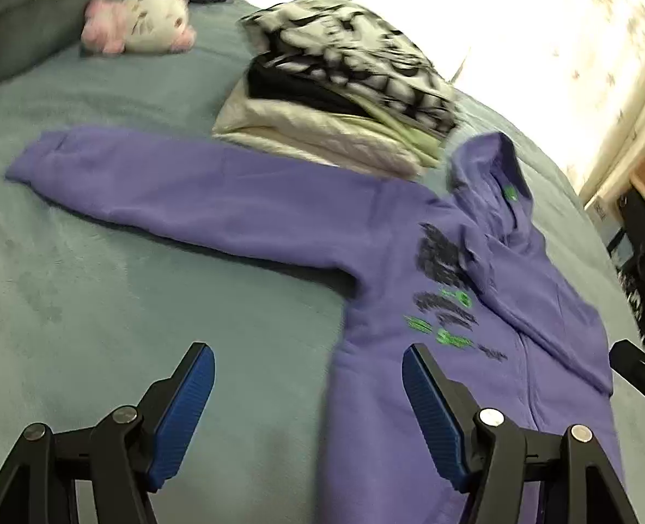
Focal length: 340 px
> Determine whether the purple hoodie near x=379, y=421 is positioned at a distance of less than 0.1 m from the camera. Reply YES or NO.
NO.
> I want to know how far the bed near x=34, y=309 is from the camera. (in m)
0.173 m.
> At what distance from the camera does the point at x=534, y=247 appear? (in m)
0.508 m.
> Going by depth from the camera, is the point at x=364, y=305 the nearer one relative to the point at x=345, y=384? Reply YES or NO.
NO.
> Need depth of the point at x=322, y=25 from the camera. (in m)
0.340 m.
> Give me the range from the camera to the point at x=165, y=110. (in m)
0.380 m.
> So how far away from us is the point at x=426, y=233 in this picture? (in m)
0.375 m.
